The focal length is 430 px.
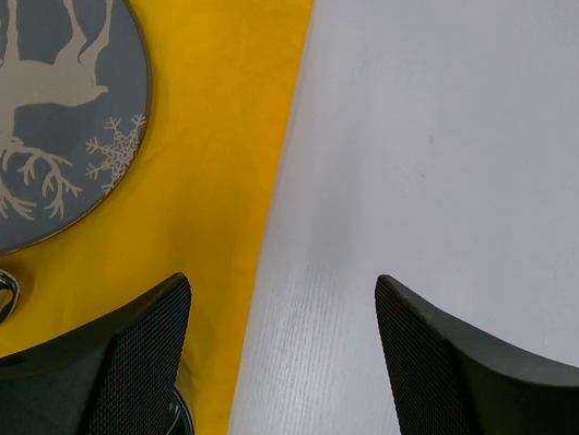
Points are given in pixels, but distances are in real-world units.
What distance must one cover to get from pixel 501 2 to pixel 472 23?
3.4 cm

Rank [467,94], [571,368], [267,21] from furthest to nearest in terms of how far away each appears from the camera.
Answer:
[467,94]
[267,21]
[571,368]

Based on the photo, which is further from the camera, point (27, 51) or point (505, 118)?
point (505, 118)

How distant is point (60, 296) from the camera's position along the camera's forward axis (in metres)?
0.26

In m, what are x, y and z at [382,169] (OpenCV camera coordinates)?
(0.068, -0.034, 0.312)

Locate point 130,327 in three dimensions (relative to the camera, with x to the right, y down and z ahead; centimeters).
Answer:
(-3.6, 2.5, 9.5)

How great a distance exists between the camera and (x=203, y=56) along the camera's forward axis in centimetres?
28.5

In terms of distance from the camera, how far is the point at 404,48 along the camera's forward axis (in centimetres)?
32.5

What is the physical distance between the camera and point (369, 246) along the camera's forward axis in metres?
0.30

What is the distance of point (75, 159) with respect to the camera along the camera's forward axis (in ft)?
0.86

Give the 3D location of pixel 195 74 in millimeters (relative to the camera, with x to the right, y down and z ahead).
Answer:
(-62, -93, 283)

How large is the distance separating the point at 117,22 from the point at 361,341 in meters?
0.26

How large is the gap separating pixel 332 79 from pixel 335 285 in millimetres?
147

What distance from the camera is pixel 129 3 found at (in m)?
0.27

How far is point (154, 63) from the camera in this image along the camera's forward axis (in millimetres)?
279

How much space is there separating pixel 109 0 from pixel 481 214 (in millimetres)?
296

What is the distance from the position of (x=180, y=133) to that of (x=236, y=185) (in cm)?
4.9

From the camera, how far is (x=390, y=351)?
0.421ft

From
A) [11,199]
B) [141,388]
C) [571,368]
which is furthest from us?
[11,199]

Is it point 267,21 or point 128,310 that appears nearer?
point 128,310

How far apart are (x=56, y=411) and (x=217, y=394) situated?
22.6cm

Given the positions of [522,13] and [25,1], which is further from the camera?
[522,13]

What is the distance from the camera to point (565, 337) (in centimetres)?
33.1
